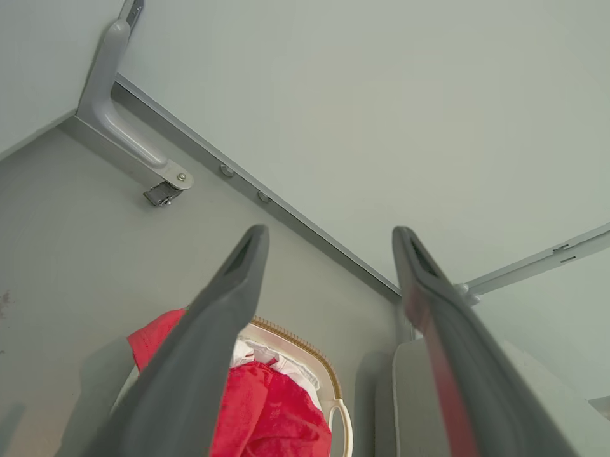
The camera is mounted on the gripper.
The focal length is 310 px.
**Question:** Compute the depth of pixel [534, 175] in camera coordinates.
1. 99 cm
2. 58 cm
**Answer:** 2

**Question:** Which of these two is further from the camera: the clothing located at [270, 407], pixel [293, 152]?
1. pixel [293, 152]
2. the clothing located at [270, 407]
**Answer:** 1

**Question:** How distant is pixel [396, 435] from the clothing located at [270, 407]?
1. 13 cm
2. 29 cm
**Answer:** 2

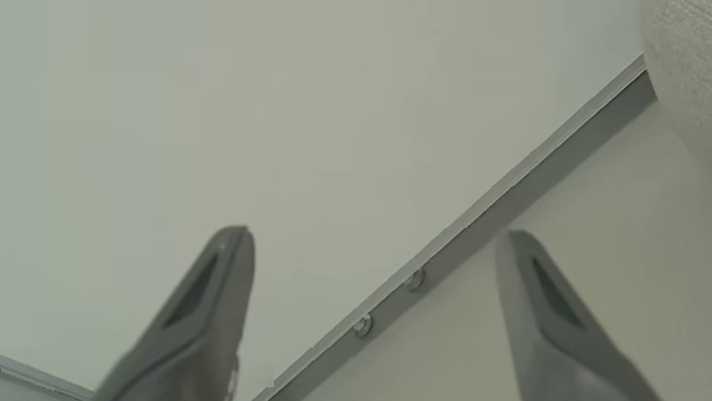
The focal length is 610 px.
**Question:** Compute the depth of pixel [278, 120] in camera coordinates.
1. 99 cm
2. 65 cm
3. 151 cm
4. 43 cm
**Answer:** 2

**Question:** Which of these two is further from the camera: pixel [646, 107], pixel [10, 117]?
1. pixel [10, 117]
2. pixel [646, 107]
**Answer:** 2

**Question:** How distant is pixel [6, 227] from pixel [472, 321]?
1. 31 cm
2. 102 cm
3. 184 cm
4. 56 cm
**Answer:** 4

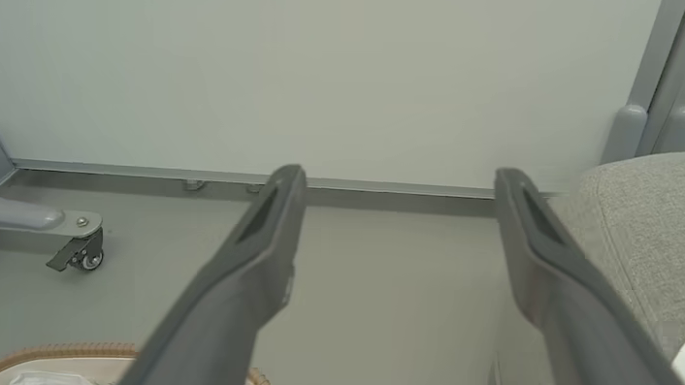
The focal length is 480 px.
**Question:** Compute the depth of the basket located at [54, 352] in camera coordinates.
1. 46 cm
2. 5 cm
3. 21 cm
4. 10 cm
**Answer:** 1

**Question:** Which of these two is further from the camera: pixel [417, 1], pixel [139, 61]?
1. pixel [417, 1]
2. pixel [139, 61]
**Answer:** 2

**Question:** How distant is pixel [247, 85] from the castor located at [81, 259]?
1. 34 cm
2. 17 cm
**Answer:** 1

